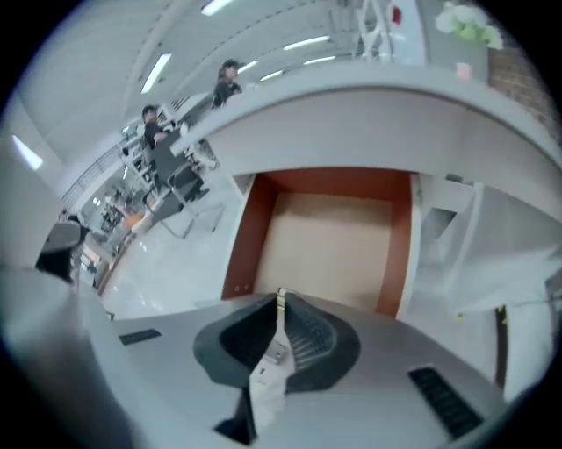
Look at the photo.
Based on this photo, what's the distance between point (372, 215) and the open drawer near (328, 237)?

10.4 centimeters

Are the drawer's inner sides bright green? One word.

Reddish-brown

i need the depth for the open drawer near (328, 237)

27.3 centimeters

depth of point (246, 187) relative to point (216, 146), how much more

7.9 centimeters

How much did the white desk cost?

Can't tell from the photo.

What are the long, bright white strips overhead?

They are ceiling lights.

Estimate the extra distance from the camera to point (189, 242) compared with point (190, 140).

123.0 centimeters

